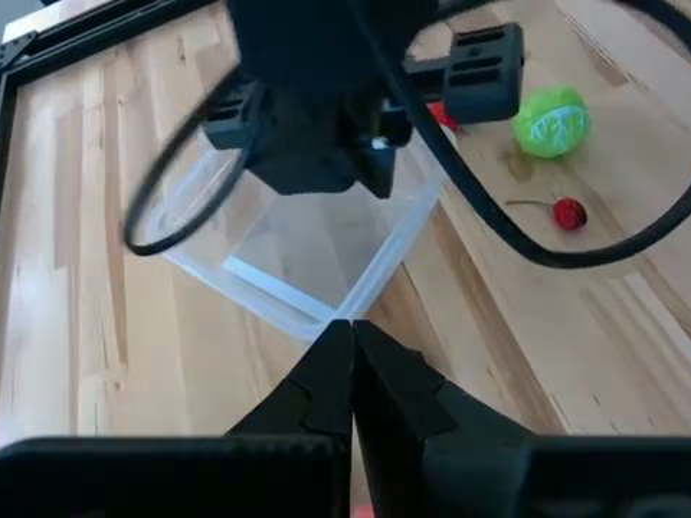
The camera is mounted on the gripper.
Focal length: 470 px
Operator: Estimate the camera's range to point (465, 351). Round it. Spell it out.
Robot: Thirty centimetres.
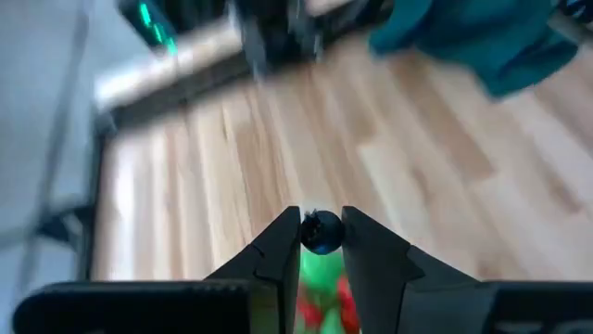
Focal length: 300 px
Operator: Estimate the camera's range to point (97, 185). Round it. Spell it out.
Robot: Forty-nine centimetres.
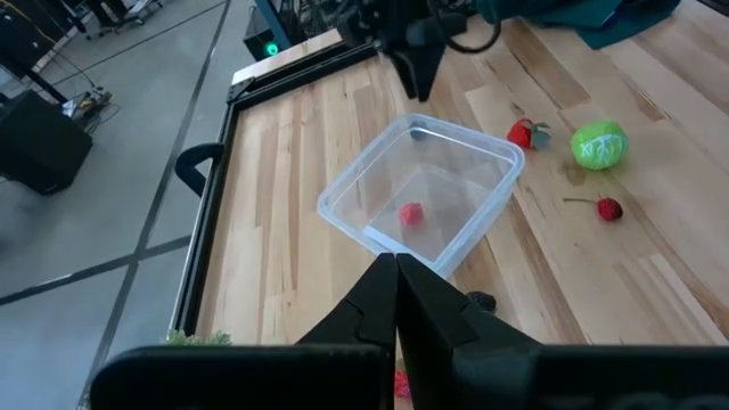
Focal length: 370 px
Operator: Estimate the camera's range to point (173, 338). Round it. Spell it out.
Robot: Thirty centimetres.
